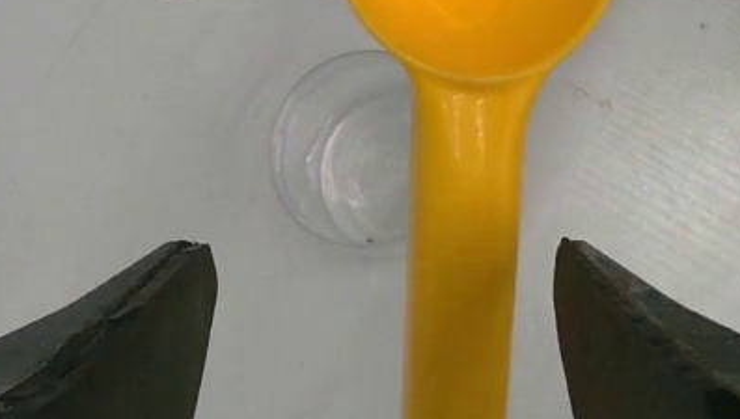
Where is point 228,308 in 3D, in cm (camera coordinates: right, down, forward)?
(-6.8, 4.7, 39.7)

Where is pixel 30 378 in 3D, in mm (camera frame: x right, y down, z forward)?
(-35, 17, 85)

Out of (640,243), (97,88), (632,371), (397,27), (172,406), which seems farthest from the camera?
(97,88)

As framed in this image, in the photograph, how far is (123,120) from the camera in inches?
16.73

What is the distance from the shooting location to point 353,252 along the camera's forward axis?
383 mm

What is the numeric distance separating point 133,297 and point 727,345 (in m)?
0.077

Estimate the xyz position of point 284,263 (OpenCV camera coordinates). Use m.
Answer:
(-0.041, 0.025, 0.391)

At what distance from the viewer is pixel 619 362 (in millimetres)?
105

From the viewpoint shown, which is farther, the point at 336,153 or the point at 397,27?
the point at 336,153

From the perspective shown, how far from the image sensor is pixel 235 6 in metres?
0.414

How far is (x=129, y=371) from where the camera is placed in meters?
0.106

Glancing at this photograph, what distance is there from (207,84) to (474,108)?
0.282m

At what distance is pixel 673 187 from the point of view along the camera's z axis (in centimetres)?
34.7

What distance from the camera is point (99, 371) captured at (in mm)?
95

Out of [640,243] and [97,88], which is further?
[97,88]

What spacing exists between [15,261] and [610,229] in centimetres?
30.3

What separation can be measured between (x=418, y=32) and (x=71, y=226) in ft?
1.053

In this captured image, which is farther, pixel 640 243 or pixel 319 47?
pixel 319 47

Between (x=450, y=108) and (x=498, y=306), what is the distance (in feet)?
0.127

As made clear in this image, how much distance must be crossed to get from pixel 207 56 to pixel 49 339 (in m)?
0.335

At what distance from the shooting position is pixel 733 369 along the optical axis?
8.7 cm

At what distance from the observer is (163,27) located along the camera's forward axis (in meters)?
0.425

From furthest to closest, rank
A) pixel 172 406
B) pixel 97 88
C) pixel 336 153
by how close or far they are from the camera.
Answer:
pixel 97 88 > pixel 336 153 > pixel 172 406
